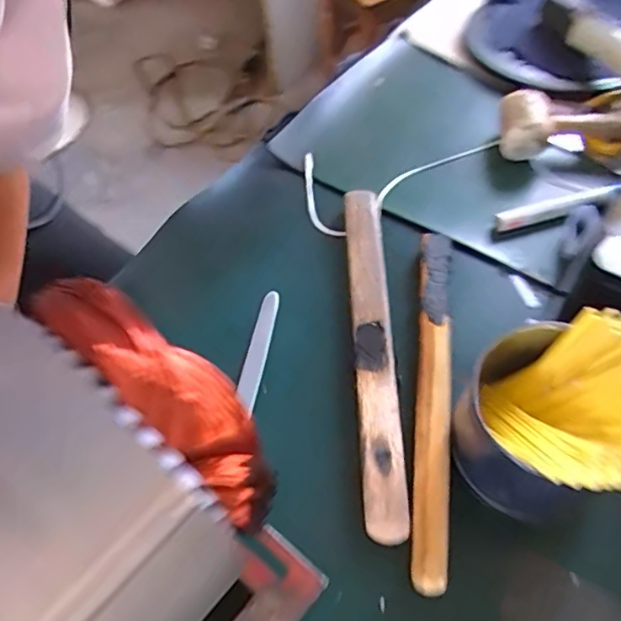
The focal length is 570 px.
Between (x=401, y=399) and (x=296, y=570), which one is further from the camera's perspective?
(x=401, y=399)

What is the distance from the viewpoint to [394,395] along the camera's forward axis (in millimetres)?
383

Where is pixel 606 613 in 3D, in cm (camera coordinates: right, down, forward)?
(17.0, 17.5, 32.8)

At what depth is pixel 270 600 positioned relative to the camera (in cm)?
30.3

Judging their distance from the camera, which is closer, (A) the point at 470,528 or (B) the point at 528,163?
(A) the point at 470,528

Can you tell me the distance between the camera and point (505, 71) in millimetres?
591

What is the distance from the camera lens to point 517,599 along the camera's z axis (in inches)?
12.56

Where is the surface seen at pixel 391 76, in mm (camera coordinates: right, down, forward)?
(91, -261, 639)

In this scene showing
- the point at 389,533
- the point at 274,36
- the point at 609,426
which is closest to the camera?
the point at 609,426

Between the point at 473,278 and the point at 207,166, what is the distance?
1432 mm

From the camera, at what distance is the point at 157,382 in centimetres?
20.7

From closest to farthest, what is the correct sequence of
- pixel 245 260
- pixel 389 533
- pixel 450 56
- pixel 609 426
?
pixel 609 426, pixel 389 533, pixel 245 260, pixel 450 56

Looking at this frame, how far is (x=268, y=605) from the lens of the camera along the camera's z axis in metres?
0.301

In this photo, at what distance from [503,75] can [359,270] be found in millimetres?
307

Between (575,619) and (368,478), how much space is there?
0.137 meters

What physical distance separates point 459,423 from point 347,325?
0.106 meters

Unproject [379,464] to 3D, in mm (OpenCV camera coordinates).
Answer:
(43, 96, 355)

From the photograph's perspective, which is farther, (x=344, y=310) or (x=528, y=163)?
(x=528, y=163)

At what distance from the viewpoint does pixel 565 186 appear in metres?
0.509

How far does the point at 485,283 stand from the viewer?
18.19 inches

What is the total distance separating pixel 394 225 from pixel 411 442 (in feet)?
0.655

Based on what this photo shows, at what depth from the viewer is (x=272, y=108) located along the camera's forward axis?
179.4 centimetres

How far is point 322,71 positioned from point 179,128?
0.522 m
